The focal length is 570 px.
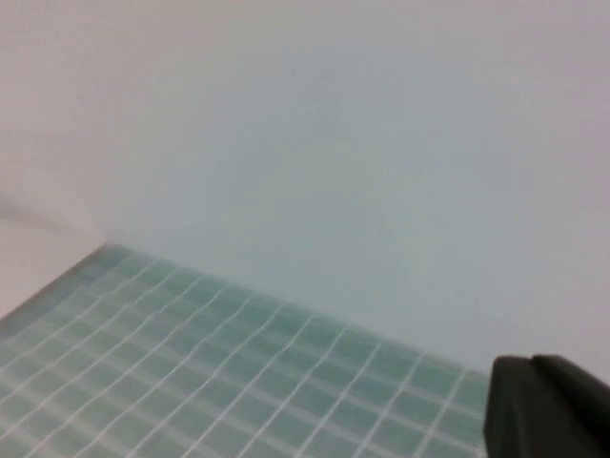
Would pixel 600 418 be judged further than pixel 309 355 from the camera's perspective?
No

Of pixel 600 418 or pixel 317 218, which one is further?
pixel 317 218

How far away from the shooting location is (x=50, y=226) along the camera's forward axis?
0.893 metres

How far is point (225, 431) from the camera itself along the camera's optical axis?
1.819ft

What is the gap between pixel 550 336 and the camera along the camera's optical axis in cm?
50.3

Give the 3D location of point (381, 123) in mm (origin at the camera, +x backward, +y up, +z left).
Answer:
(-480, 94, -70)

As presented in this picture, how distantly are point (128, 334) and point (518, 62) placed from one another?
0.507m

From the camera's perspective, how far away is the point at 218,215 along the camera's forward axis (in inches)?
26.19

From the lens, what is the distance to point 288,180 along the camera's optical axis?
57.5 centimetres

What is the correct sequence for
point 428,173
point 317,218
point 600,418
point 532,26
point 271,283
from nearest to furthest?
point 600,418
point 532,26
point 428,173
point 317,218
point 271,283

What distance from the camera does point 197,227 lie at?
700mm

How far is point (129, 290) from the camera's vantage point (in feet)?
2.466

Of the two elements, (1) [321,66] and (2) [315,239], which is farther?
(2) [315,239]

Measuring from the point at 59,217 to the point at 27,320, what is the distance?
19.3 centimetres

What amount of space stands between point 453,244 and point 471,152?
9.1cm

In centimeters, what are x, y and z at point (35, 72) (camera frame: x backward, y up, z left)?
(-70.0, 19.8, 31.5)

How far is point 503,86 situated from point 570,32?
54mm

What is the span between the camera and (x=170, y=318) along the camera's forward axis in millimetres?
696

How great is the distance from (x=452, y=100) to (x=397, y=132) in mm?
55

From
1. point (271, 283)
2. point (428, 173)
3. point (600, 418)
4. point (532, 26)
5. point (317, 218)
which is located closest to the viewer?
point (600, 418)

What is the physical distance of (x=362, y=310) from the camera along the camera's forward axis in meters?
0.620

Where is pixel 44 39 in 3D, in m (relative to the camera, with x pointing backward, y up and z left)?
(-0.659, 0.223, 0.287)

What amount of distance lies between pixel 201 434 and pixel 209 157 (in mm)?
282
